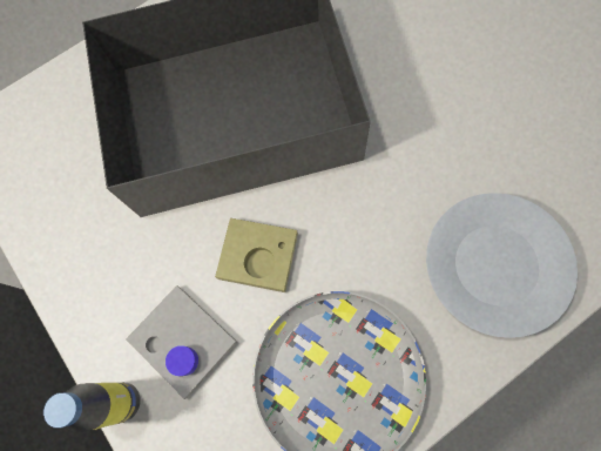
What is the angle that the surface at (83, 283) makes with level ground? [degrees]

0°

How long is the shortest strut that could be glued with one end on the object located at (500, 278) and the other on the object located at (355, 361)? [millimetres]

53 millimeters

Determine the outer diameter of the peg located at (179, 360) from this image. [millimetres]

34 millimeters

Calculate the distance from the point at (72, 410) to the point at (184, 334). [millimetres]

164 millimeters

